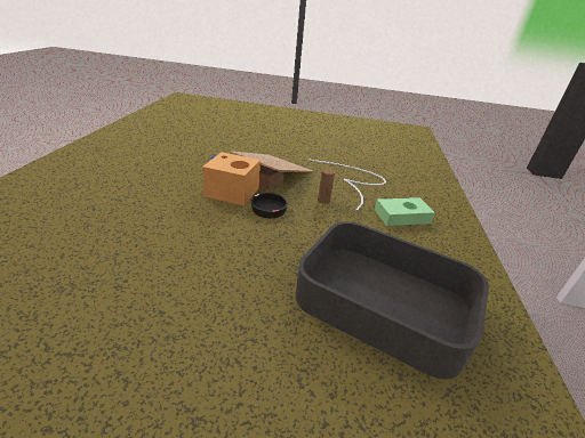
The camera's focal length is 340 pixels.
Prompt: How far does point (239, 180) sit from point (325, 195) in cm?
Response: 17.4 centimeters.

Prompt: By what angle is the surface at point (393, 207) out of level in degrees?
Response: 1 degree.

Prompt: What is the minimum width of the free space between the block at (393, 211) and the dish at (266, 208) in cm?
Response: 18.0 centimeters.

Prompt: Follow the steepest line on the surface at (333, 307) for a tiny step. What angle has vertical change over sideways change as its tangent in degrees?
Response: 90 degrees.

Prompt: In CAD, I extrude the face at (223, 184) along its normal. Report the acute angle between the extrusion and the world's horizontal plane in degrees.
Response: 0 degrees.

